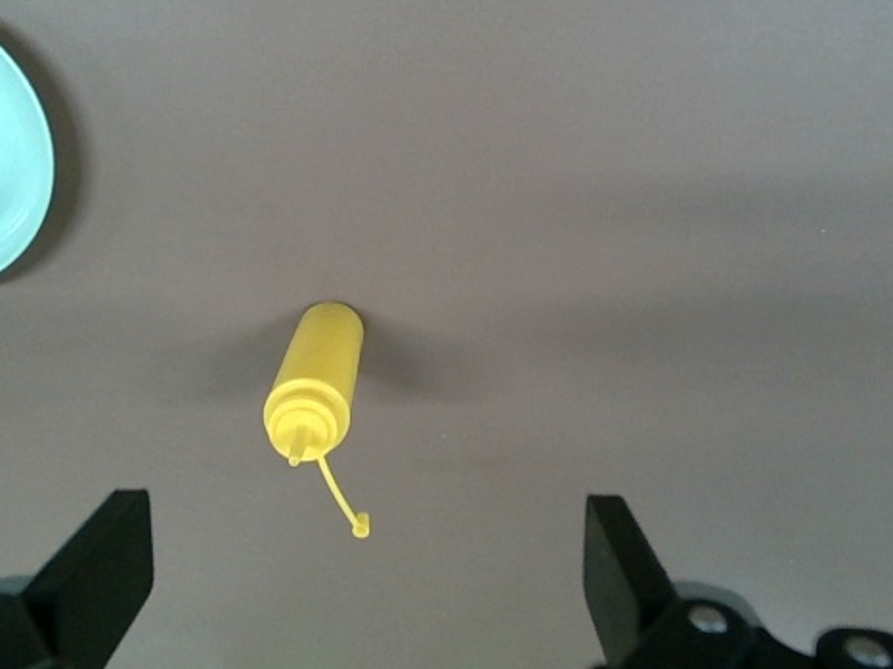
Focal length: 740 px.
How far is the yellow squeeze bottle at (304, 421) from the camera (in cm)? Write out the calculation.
True size ≈ 4.6 cm
Edges: (264, 422), (348, 420)
Size in the image = √((348 − 264)² + (422 − 420)²) = 84 px
Depth = focal length × true size ÷ size in the image = 740 × 4.6 ÷ 84 = 40.5 cm
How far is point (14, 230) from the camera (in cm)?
50.3
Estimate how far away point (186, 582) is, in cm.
59.7
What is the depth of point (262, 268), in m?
0.527
